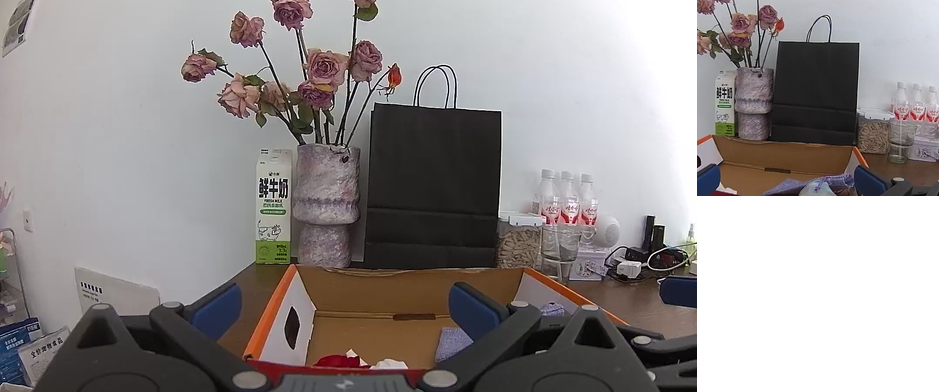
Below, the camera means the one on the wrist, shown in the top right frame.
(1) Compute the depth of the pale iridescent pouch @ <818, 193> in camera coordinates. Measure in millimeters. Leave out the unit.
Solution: 257
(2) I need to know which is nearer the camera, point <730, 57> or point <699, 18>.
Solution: point <730, 57>
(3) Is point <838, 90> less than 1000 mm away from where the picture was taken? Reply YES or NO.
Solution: YES
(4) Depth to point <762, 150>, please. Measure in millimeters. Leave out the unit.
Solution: 437
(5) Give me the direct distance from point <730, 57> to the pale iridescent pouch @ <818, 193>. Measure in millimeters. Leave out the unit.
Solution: 533
